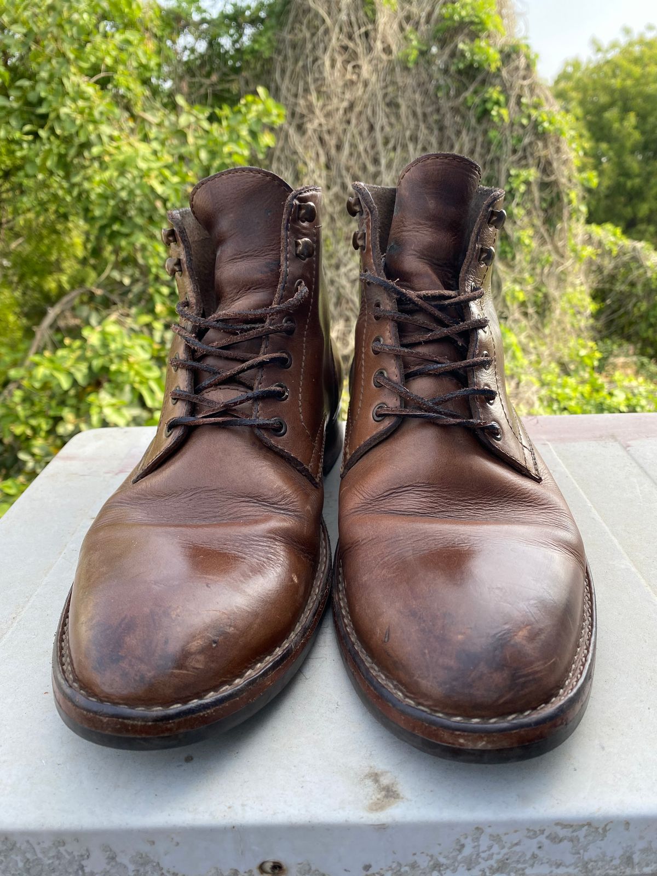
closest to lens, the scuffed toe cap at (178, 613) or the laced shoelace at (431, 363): The scuffed toe cap.
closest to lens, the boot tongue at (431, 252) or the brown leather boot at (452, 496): The brown leather boot.
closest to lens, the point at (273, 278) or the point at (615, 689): The point at (615, 689).
